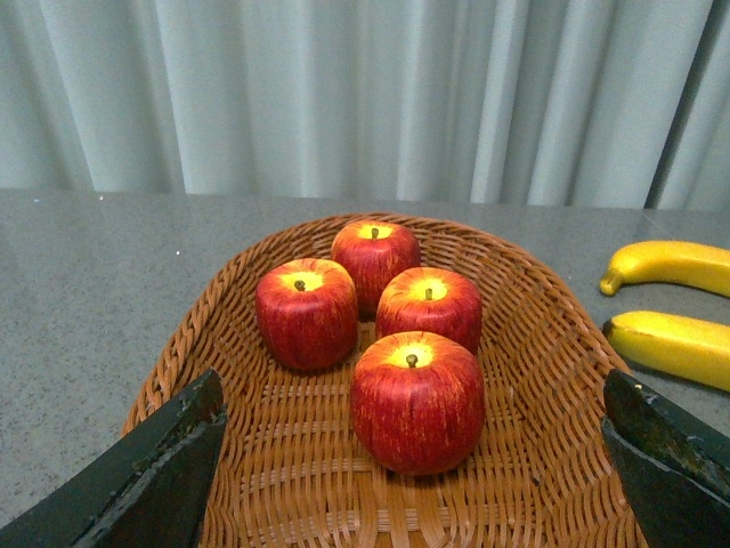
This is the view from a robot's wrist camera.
Operator: Can you see the basket? True or false?
Robot: true
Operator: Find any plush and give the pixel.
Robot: I can't see the plush here.
